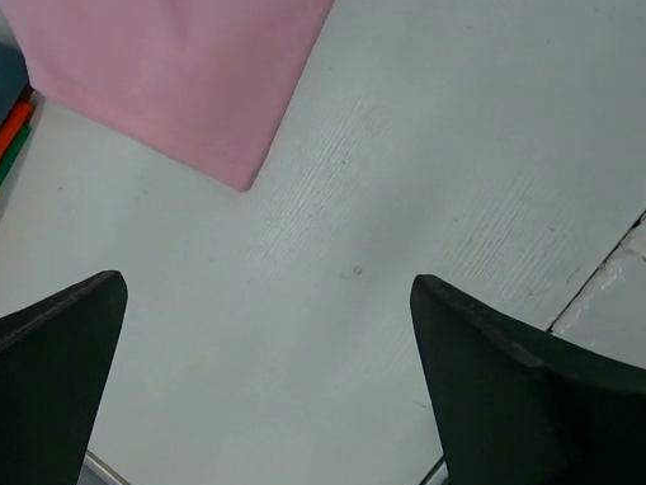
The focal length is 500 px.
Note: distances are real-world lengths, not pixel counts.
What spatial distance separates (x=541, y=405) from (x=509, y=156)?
311 millimetres

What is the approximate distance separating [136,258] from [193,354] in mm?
96

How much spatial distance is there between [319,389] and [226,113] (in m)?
0.234

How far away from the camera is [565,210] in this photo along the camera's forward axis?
362mm

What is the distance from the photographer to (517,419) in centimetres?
8.9

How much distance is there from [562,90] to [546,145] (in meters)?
0.038

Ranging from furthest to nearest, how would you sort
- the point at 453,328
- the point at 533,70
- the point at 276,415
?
1. the point at 276,415
2. the point at 533,70
3. the point at 453,328

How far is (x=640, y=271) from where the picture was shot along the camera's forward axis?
360 millimetres

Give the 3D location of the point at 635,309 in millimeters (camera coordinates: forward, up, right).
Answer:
(364, -46, 218)

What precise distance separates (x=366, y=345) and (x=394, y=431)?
7.2 centimetres

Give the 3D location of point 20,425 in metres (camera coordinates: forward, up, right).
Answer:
(0.090, -0.035, -0.057)

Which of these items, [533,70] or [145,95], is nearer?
[533,70]

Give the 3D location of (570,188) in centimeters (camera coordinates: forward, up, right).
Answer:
(35.9, 3.8, 17.3)

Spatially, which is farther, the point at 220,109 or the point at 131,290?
the point at 131,290

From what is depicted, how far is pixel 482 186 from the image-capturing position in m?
0.368

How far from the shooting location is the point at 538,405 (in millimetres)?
81

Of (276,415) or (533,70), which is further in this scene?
(276,415)

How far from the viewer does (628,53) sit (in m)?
0.343

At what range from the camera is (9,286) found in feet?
1.438

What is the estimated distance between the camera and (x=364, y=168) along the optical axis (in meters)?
0.378

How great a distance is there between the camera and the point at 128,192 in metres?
0.409

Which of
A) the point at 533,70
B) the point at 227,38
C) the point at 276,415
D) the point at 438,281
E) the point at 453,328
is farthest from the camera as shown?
the point at 276,415

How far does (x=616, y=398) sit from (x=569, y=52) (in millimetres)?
348
